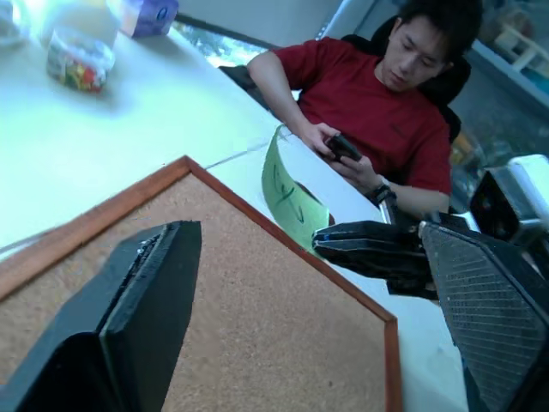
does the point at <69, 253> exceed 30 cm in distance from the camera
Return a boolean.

False

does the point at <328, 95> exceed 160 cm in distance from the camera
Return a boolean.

False

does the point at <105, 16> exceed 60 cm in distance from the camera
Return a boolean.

False

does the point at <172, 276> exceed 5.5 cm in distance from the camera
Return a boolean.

True

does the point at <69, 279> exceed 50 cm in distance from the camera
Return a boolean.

False

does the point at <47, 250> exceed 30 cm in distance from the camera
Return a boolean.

False

